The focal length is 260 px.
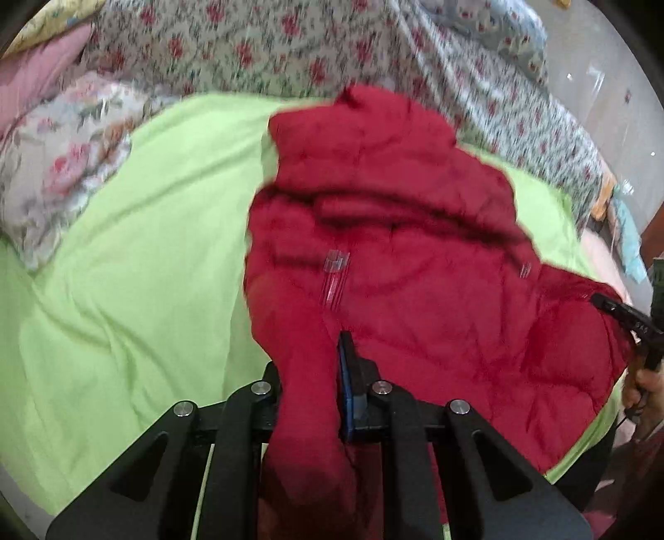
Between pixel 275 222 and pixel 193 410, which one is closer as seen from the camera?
pixel 193 410

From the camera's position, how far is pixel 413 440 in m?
0.06

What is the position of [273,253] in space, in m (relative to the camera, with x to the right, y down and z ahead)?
(-0.044, -0.018, 0.233)

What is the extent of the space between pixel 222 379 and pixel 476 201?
373mm

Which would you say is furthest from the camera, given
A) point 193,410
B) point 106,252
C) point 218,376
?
point 106,252

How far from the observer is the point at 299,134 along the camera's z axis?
0.29 m

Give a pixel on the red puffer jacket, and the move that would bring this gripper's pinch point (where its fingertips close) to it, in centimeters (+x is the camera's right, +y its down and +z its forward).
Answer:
[415,266], offset (10.0, -4.1, 12.7)

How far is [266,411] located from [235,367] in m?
0.14

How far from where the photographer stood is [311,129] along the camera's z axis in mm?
294

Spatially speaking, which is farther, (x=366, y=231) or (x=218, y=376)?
(x=366, y=231)

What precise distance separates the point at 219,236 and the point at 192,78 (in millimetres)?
366

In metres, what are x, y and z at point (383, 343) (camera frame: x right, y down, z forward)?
(0.048, 0.054, 0.187)

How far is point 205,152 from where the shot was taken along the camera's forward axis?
0.32 m

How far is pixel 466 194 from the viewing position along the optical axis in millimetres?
300

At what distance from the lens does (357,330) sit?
194 millimetres

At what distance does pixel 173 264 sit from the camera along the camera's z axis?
23.8cm

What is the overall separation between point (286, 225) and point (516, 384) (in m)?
0.30

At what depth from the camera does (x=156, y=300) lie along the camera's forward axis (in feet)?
0.70
